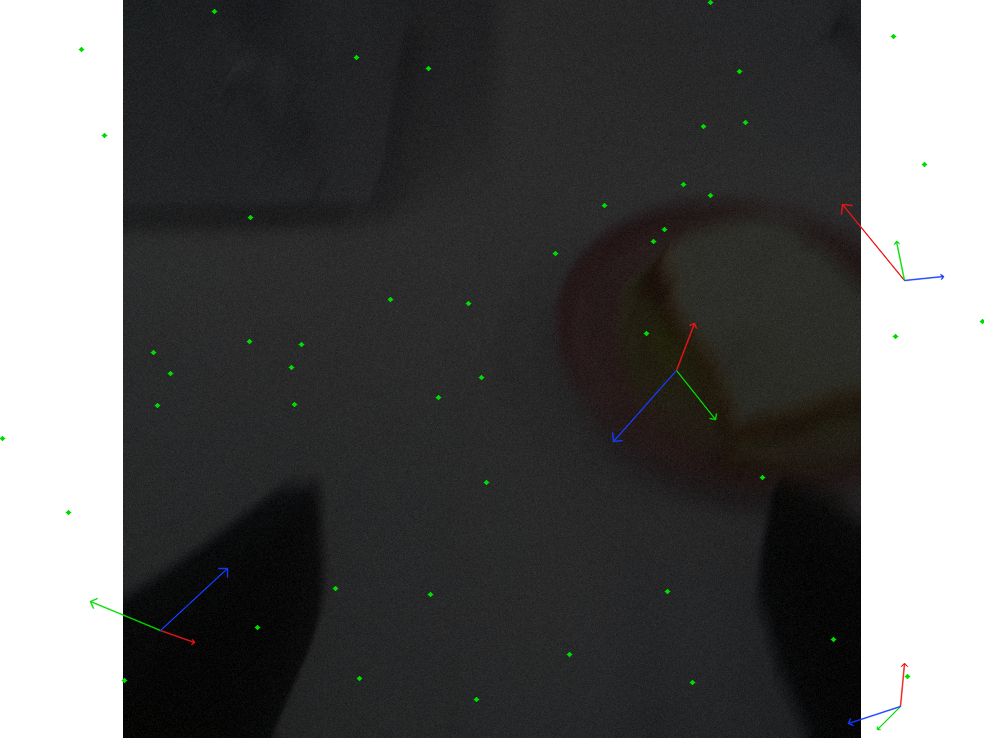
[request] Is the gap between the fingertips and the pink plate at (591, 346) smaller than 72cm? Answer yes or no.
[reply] Yes.
